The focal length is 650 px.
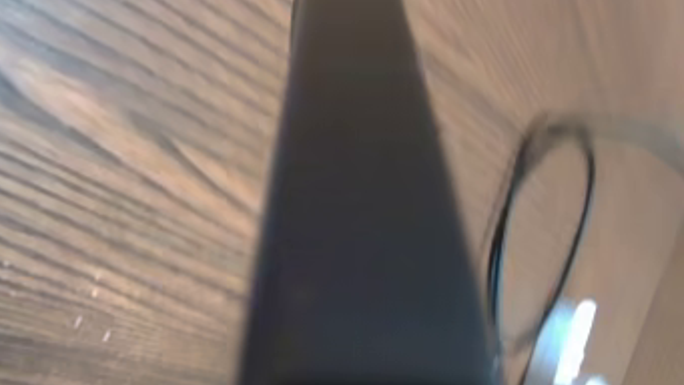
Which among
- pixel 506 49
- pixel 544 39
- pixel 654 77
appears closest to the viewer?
pixel 506 49

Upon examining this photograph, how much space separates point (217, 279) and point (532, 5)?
0.262 metres

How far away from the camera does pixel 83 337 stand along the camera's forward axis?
7.71 inches

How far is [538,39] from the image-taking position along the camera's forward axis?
41.5 centimetres

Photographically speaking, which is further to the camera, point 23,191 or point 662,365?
point 662,365

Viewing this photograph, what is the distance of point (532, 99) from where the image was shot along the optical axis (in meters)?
0.427

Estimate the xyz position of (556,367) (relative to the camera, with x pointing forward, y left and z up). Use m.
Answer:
(0.534, -0.174, -0.144)

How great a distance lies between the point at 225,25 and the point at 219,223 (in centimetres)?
6.8

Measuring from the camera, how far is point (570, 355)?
538 mm

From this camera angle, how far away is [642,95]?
2.032 ft

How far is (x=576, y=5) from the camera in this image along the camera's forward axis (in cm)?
44.8

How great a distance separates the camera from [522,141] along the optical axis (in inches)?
16.83

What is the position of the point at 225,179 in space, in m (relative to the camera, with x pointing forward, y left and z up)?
(0.232, 0.042, 0.004)

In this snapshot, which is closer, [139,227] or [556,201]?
[139,227]

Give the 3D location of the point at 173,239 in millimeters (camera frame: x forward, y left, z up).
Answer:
(217, 57, -16)

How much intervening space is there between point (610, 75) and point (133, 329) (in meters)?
0.449

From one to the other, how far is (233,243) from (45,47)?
0.323ft

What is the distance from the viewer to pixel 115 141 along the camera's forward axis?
0.633 feet

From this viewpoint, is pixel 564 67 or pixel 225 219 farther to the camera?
pixel 564 67

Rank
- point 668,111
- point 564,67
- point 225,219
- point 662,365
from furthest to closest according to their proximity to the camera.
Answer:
point 662,365, point 668,111, point 564,67, point 225,219

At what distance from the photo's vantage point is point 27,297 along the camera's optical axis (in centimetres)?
17.9

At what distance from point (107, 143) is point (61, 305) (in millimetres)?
51

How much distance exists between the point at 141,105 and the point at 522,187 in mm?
306
